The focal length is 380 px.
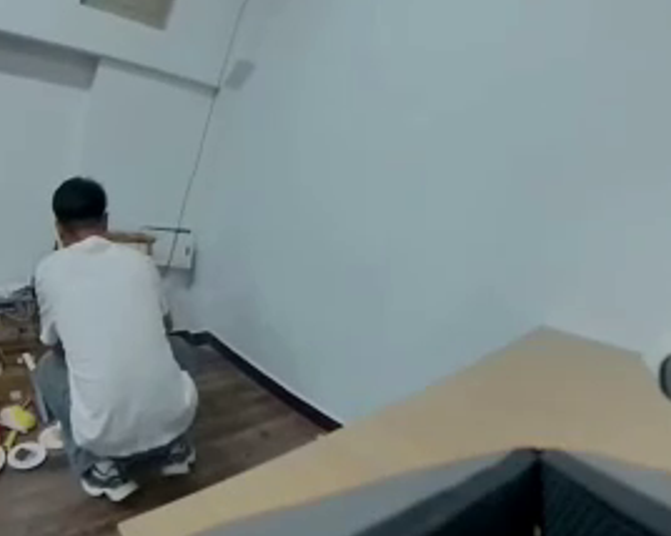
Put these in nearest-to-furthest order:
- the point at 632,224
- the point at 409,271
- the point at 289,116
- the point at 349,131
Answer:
1. the point at 632,224
2. the point at 409,271
3. the point at 349,131
4. the point at 289,116

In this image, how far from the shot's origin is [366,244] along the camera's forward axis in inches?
54.26

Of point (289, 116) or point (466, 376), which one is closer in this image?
point (466, 376)

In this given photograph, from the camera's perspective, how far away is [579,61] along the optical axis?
80.1 centimetres

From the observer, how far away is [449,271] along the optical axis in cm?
113.3

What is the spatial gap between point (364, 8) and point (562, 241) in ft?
4.010

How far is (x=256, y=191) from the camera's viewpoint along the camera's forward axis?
1873mm

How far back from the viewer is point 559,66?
844 mm

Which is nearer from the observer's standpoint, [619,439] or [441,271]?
[619,439]

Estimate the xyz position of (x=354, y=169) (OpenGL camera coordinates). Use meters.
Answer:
(0.057, 0.360, -1.415)

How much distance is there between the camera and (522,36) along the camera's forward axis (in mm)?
924

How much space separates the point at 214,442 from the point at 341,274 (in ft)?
2.771

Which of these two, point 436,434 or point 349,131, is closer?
point 436,434

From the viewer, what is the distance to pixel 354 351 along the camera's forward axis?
146.0 centimetres

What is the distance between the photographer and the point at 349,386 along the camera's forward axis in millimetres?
1500

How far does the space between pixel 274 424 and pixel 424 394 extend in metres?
1.276

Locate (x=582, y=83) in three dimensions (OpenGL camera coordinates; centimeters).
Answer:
(61.1, 51.6, -80.0)

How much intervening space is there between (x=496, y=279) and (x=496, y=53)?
27.41 inches

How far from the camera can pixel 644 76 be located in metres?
0.672

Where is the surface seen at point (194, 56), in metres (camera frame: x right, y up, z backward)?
(-0.784, 1.034, -1.932)

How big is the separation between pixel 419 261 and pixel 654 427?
34.60 inches

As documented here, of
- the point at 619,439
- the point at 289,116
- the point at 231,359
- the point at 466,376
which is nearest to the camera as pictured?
the point at 619,439

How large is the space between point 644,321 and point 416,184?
815 millimetres
